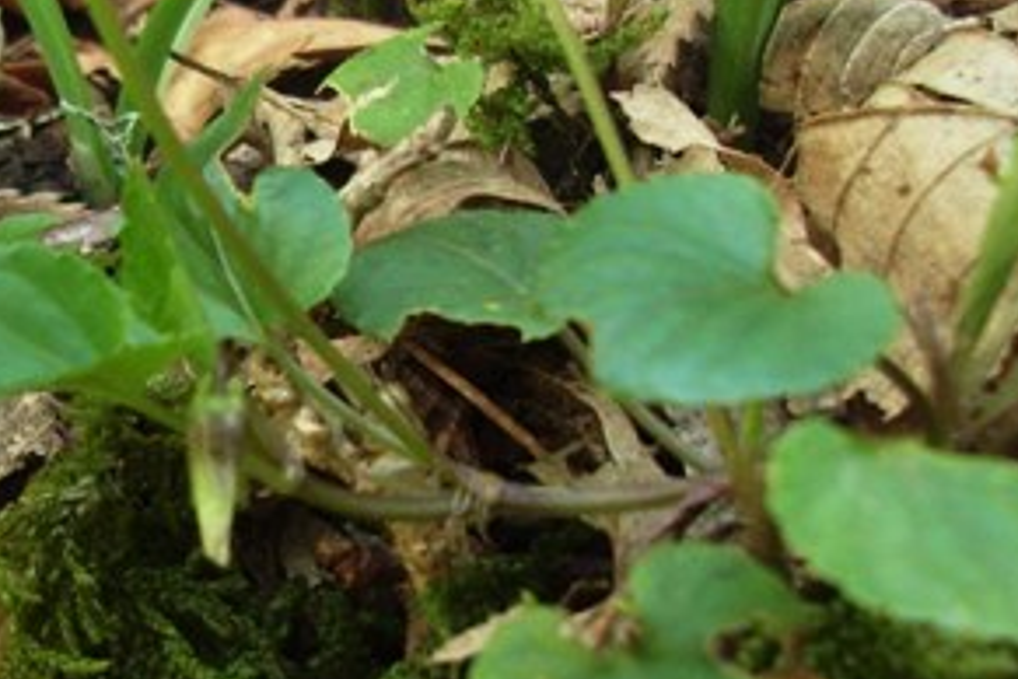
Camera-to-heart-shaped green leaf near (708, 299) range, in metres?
Approximately 0.119 m.
